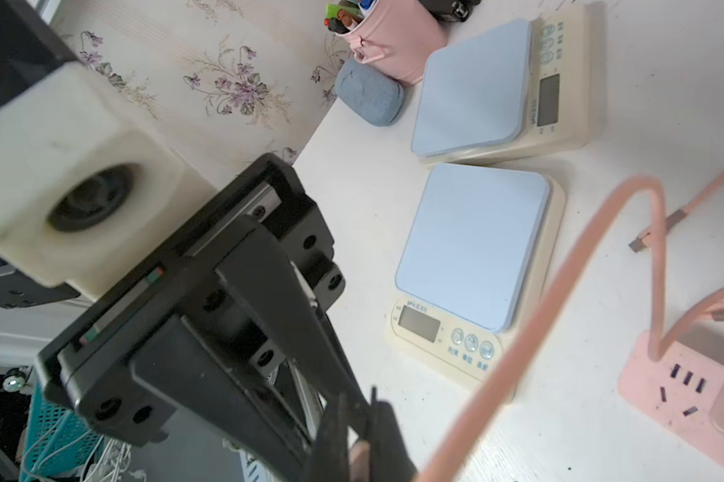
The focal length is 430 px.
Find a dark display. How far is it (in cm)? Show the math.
Pixel: (550, 86)
Endpoints: (547, 124), (550, 76)
Apparent span = sqrt((550 - 547)^2 + (124 - 76)^2) = 48 px
Real span: about 4.4 cm
Depth = focal length * real span / apparent span = 430 * 4.4 / 48 = 39.4 cm
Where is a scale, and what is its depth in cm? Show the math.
Pixel: (507, 83)
Endpoints: (419, 105), (589, 74)
Apparent span = sqrt((589 - 419)^2 + (105 - 74)^2) = 173 px
Real span: about 16.8 cm
Depth = focal length * real span / apparent span = 430 * 16.8 / 173 = 41.8 cm
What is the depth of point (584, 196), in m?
0.35
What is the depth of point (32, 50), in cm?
7.9
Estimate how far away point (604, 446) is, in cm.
28.0
